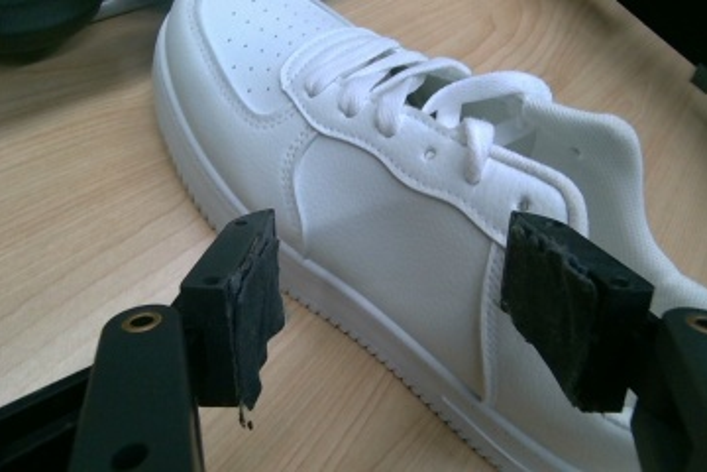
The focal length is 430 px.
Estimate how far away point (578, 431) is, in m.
0.124
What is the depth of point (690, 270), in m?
0.283
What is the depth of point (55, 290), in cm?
15.6
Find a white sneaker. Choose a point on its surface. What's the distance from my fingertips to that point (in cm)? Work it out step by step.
Where the fingertips would meet: at (387, 243), depth ≈ 11.2 cm
White sneaker: at (344, 132), depth ≈ 14.3 cm
Forward = object depth - fingertip depth = 14.3 - 11.2 = 3.1 cm
Right of the fingertips ≈ -1.2 cm
Down from the fingertips ≈ -3.7 cm
Total distance = √(forward² + right² + down²) = √(3.1² + (-1.2)² + (-3.7)²) = 5.0 cm
